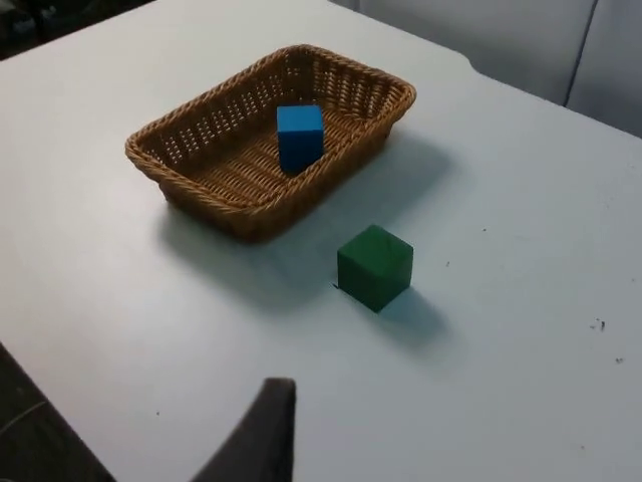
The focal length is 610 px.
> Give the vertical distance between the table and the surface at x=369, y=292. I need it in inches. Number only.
0.9
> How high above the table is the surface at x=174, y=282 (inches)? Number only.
0.0
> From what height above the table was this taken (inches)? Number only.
17.1
